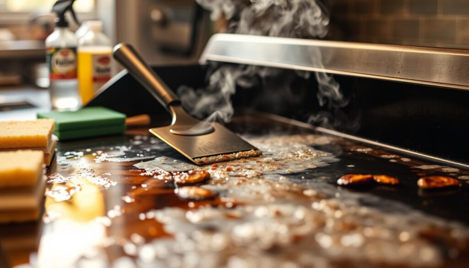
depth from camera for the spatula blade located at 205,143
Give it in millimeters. 1021 mm
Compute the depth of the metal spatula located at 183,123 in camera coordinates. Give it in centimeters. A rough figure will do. 107 cm
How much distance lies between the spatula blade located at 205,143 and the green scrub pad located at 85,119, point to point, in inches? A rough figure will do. 8 in
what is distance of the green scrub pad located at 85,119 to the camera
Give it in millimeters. 1118 mm
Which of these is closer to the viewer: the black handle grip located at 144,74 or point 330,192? point 330,192
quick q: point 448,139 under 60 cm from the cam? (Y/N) N
